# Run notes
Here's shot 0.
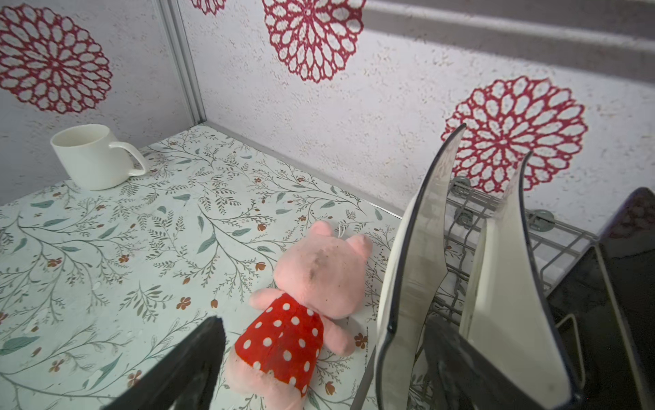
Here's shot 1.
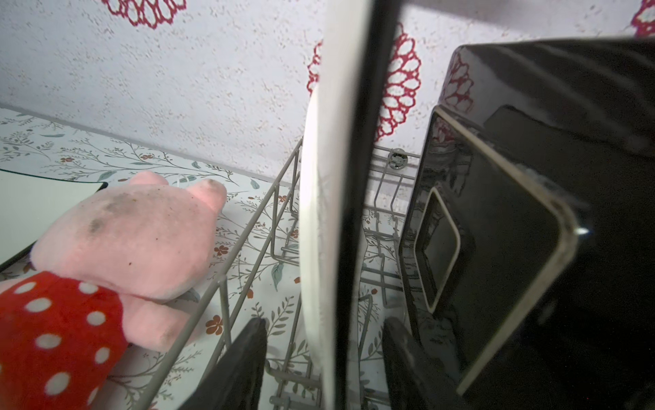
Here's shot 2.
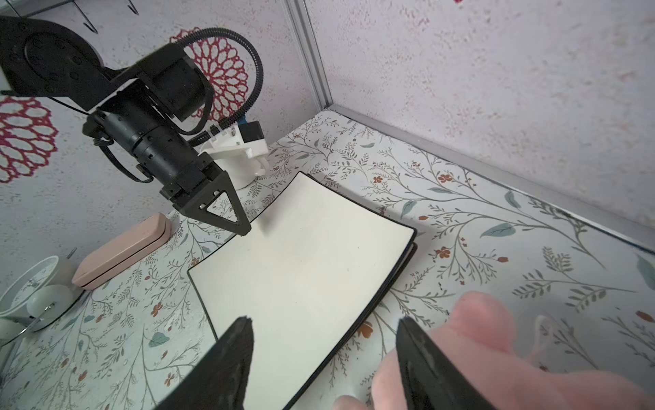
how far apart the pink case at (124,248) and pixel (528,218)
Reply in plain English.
The direct distance between the pink case at (124,248) and pixel (528,218) works out to 610mm.
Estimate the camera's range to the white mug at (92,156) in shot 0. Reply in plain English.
Relative to the camera, the white mug at (92,156) in shot 0 sits at a depth of 400mm.
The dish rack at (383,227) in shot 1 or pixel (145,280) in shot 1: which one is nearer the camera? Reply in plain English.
Checking the dish rack at (383,227) in shot 1 against pixel (145,280) in shot 1, the one with less depth is pixel (145,280) in shot 1.
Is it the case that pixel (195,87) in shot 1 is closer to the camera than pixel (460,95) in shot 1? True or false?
False
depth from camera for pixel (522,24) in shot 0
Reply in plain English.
In camera coordinates, pixel (522,24) in shot 0 has a depth of 277mm.
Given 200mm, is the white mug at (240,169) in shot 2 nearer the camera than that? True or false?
False
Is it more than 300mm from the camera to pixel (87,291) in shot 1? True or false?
False
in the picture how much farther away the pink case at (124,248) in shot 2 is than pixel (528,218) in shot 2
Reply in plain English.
Along the optical axis, the pink case at (124,248) in shot 2 is offset behind pixel (528,218) in shot 2 by 170mm.
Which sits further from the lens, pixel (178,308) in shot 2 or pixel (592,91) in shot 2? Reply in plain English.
Comparing how far pixel (592,91) in shot 2 and pixel (178,308) in shot 2 are from the camera, the farther is pixel (178,308) in shot 2.
